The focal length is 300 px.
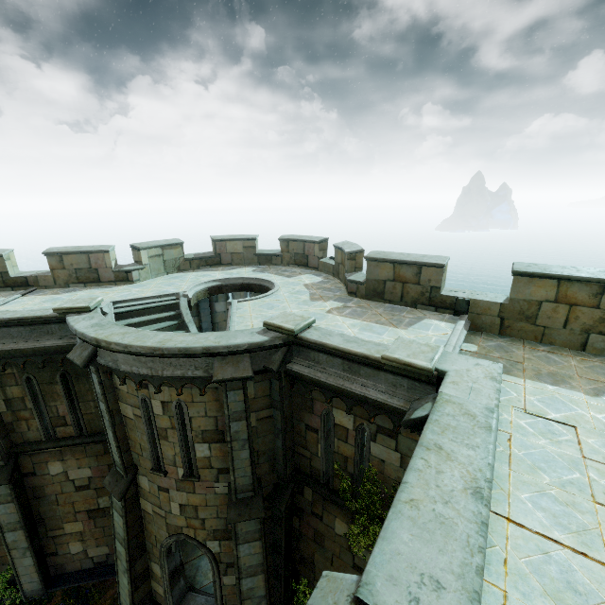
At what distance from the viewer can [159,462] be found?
8695 mm

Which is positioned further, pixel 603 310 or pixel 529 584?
pixel 603 310

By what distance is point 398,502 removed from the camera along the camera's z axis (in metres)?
3.11

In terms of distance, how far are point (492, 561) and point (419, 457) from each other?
1.10 meters

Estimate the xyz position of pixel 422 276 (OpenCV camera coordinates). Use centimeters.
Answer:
(351, -76, 889)

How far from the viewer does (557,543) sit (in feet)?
10.7

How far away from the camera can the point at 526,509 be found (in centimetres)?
359

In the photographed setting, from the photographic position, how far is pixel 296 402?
8219mm

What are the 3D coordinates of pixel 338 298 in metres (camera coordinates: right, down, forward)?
(1.25, -0.15, 10.35)

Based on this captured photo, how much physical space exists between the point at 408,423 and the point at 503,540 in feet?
6.43

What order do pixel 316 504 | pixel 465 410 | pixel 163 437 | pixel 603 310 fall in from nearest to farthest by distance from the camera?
pixel 465 410, pixel 603 310, pixel 163 437, pixel 316 504

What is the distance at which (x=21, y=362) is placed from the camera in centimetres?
922

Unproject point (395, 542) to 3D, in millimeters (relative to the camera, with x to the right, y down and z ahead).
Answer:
(846, 2177, 2748)

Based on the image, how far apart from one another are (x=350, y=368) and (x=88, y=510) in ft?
38.0

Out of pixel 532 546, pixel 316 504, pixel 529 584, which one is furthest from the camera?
pixel 316 504

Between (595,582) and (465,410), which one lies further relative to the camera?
(465,410)

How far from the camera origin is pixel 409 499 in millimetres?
3135

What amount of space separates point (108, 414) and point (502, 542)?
9.03m

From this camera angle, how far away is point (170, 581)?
32.4 feet

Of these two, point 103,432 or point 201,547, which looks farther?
point 103,432

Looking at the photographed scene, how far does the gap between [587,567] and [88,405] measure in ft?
40.3

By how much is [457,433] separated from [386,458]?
3544 mm

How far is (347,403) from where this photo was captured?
714cm
